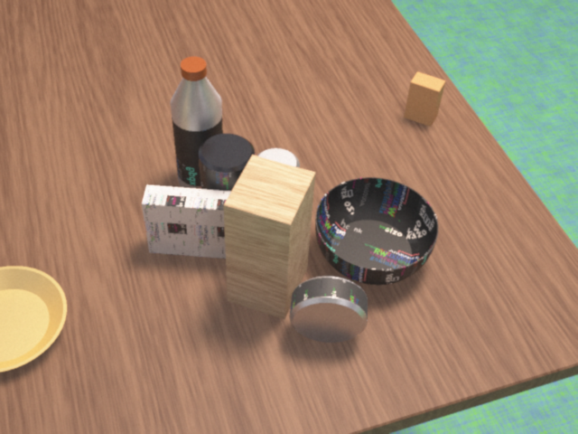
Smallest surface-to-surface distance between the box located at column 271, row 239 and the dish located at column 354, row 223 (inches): 0.5
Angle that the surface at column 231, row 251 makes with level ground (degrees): 90
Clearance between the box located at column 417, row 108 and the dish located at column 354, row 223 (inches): 7.3
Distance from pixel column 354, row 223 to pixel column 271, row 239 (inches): 8.7
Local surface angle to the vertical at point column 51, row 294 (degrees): 50
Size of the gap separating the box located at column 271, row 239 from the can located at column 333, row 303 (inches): 0.2
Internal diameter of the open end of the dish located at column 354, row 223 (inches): 5.7
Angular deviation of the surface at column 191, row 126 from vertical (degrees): 0
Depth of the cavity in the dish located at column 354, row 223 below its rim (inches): 2.2
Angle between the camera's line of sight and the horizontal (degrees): 48
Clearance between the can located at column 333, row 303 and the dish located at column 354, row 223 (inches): 1.3
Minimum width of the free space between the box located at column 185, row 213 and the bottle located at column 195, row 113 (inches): 2.9
